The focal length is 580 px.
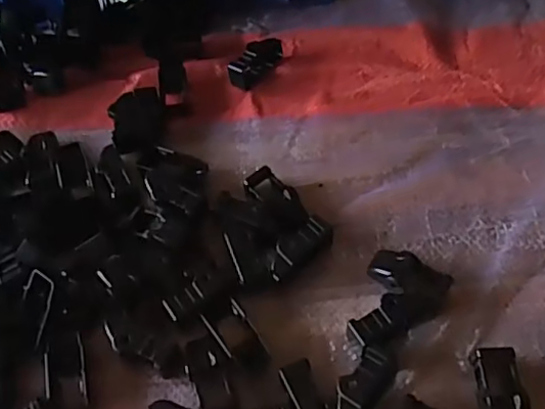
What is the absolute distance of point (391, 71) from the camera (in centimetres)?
46.7

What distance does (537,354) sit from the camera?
34.4cm

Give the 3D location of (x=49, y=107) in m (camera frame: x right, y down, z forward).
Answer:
(-0.175, -0.076, 0.455)

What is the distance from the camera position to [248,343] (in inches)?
13.94

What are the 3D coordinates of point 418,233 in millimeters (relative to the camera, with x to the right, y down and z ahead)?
(97, 19, 389)

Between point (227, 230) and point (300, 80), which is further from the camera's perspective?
point (300, 80)

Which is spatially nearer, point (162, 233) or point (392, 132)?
point (162, 233)

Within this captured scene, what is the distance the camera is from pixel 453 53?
1.554 feet

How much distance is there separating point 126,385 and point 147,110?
0.645ft

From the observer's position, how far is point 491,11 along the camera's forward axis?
49.5 cm

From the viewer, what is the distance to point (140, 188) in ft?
1.310

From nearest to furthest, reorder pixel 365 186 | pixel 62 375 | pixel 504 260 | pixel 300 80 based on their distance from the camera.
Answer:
1. pixel 62 375
2. pixel 504 260
3. pixel 365 186
4. pixel 300 80

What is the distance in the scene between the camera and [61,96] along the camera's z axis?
45.6cm

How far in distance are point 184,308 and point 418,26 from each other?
0.993ft

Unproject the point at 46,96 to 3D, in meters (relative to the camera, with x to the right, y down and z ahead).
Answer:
(-0.177, -0.085, 0.454)

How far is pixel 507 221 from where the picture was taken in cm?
38.8

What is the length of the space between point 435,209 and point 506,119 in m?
0.098

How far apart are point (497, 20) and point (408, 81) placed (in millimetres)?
108

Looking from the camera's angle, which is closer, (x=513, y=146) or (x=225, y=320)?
(x=225, y=320)

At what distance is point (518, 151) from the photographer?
0.419 metres

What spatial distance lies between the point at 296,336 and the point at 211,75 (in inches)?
8.91

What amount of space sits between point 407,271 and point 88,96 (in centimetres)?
28.0

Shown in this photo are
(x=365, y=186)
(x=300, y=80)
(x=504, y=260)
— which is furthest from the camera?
(x=300, y=80)
